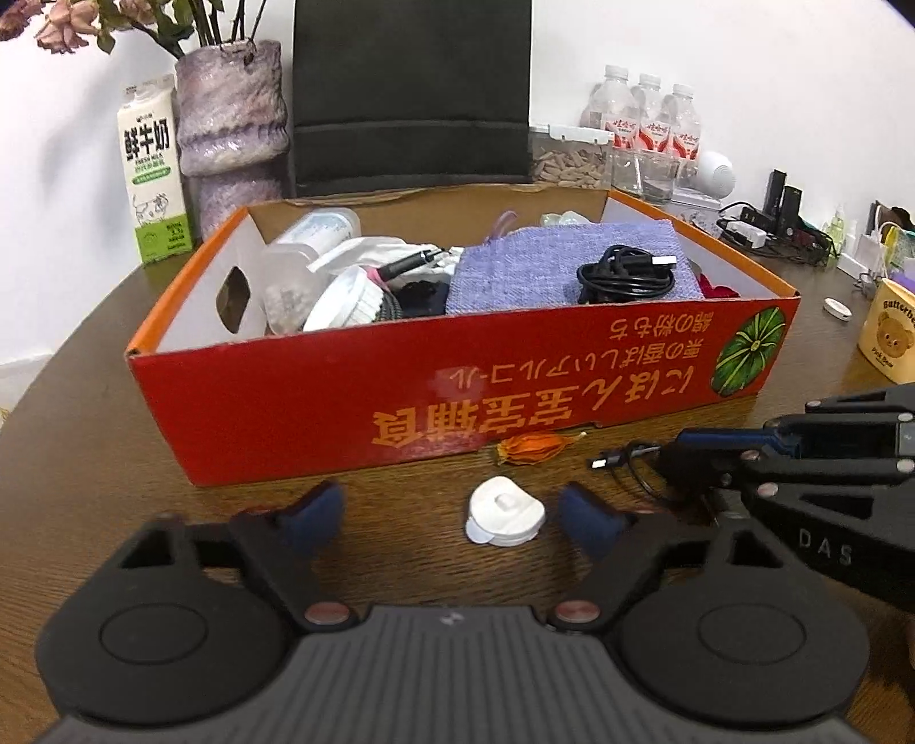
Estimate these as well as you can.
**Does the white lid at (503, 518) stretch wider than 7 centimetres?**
No.

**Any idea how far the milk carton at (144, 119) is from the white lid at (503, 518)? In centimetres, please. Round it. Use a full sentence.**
The distance from the milk carton at (144, 119) to the white lid at (503, 518) is 54 centimetres.

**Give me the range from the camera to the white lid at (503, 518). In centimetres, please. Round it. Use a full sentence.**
The white lid at (503, 518) sits 15 centimetres from the camera.

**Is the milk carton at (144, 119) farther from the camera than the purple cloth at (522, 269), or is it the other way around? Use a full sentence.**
Of the milk carton at (144, 119) and the purple cloth at (522, 269), the more distant from the viewpoint is the milk carton.

